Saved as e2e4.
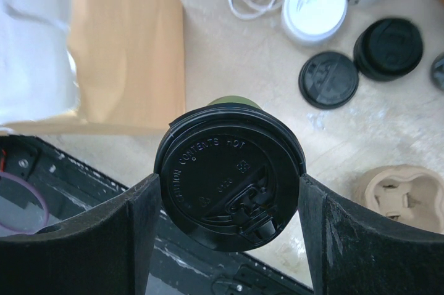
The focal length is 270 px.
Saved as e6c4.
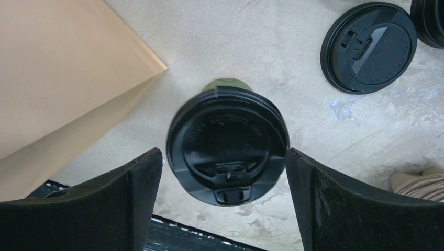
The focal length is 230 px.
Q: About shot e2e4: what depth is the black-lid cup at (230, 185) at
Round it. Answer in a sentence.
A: The depth is 0.15 m.
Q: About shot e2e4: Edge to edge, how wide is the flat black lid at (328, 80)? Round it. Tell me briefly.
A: Close to 0.09 m.
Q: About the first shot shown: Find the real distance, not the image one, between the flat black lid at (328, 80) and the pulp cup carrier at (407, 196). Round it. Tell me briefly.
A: Around 0.20 m.
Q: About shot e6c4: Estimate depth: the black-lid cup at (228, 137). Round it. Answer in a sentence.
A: It's about 0.14 m away.
